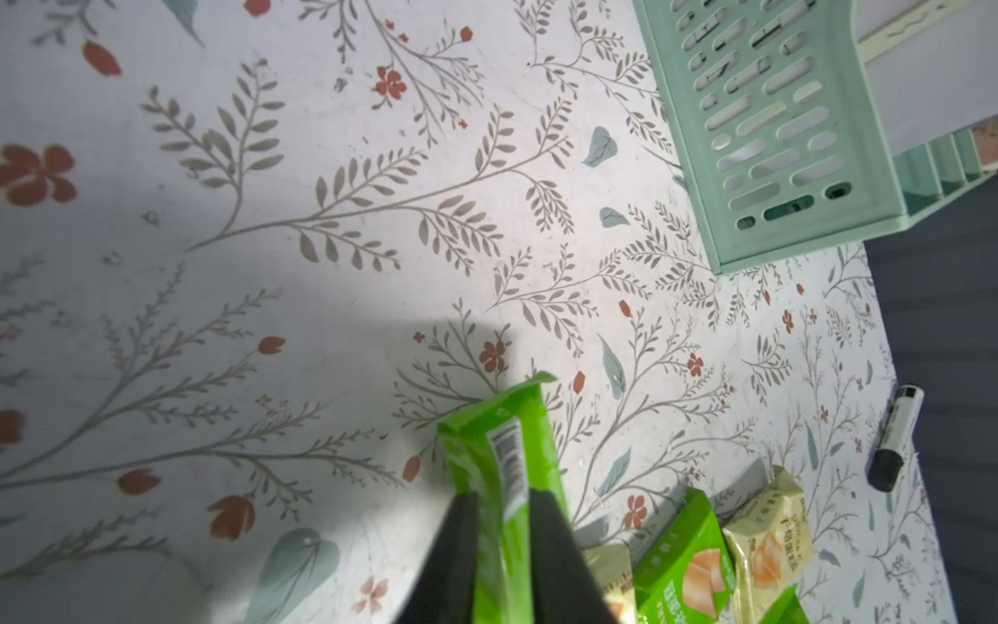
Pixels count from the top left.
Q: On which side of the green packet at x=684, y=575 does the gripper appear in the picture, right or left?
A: Left.
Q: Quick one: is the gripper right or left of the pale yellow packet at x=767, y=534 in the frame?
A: Left.
